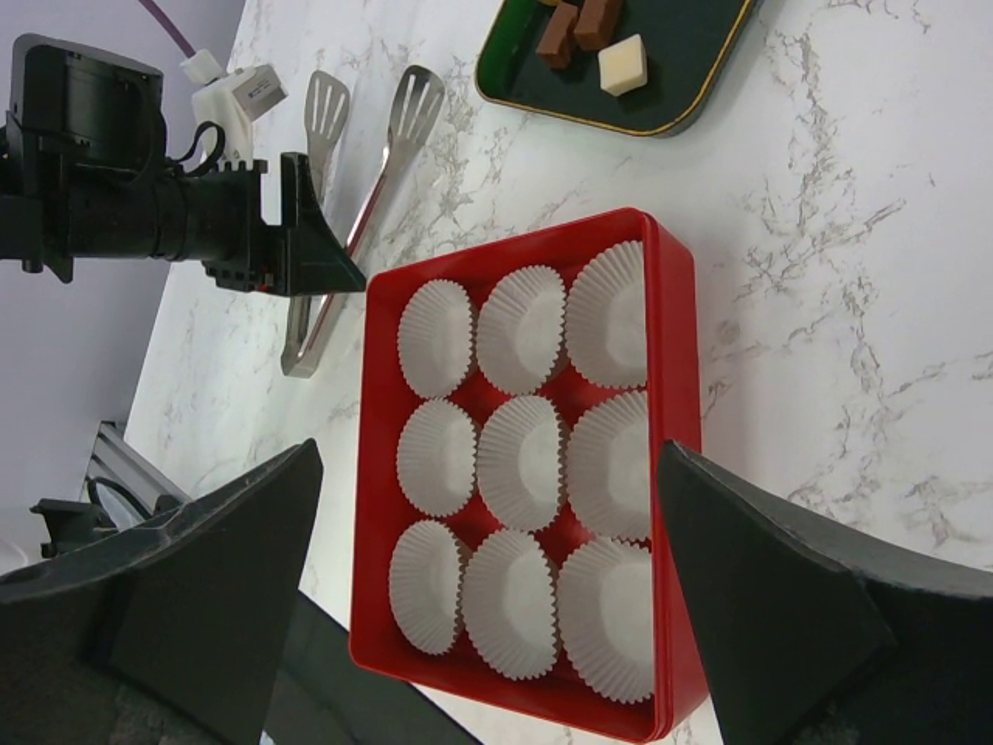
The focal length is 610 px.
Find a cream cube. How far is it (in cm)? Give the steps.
Pixel: (622, 61)
Endpoints: (601, 76), (645, 57)
Apparent size = sqrt((645 - 601)^2 + (76 - 57)^2) = 48 px
Real size ≈ 2.8 cm
Depth = focal length * real size / apparent size = 610 * 2.8 / 48 = 35.6 cm
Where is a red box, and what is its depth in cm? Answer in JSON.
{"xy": [556, 697], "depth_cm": 30.5}
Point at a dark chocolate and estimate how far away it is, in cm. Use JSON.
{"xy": [556, 42], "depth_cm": 39.4}
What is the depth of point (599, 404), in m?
0.33
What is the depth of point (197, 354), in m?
0.66
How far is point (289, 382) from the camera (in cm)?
55.3
